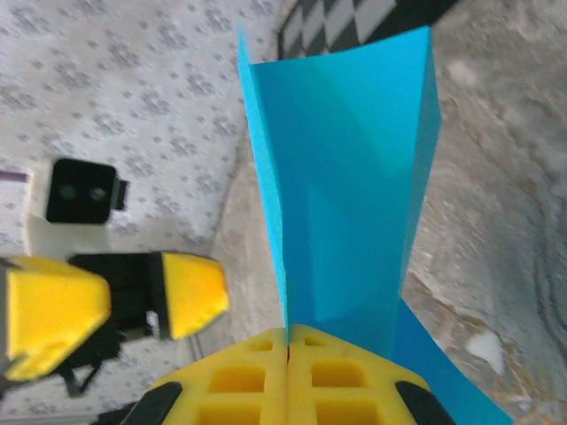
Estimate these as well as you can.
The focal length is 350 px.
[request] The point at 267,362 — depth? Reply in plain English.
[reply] Along the camera's viewing axis, the point at 267,362 is 71 mm out.
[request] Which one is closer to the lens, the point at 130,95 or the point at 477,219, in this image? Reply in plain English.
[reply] Between the point at 130,95 and the point at 477,219, the lens is nearest to the point at 477,219.
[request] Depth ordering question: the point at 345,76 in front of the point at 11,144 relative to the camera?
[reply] yep
